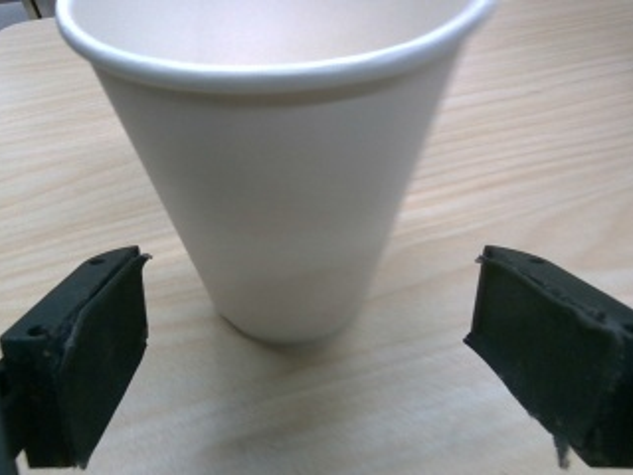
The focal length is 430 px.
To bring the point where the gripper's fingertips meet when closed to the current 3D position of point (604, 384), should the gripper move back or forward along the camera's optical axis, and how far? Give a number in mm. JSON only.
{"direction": "back", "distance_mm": 44}

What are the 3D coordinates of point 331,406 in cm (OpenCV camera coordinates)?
(0.4, 5.4, 13.8)

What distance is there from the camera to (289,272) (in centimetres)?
11.0

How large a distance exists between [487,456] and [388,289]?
0.063 meters

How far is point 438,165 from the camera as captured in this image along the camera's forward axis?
0.220 meters

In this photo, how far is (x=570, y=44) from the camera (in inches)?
12.02

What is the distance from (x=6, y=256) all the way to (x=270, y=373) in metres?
0.129

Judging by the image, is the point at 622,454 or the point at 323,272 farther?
the point at 323,272

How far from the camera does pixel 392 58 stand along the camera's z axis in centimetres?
6.6

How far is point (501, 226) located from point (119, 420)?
6.58 inches

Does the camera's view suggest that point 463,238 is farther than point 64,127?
No

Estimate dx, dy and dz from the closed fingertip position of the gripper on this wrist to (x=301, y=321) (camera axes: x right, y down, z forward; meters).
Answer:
(-0.003, 0.019, 0.024)

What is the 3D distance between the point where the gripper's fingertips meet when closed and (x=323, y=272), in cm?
0.4

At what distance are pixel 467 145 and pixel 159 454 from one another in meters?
0.199

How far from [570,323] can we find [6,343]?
0.089 m

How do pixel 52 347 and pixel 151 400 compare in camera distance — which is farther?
pixel 151 400

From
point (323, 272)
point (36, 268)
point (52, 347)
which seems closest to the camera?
point (52, 347)

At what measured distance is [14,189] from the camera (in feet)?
0.667

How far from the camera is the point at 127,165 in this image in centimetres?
21.7

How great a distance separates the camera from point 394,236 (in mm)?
188

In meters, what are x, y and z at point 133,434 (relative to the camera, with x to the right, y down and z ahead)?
(-0.058, 0.062, 0.130)

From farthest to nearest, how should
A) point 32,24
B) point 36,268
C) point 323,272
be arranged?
point 32,24
point 36,268
point 323,272

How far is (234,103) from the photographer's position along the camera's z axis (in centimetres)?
6.6

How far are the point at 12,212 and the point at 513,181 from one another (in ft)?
0.785

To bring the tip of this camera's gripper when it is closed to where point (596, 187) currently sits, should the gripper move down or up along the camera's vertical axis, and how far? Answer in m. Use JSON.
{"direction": "up", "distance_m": 0.031}

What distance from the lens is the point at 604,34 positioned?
0.315 meters

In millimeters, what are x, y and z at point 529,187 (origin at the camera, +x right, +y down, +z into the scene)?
(98, -24, 210)
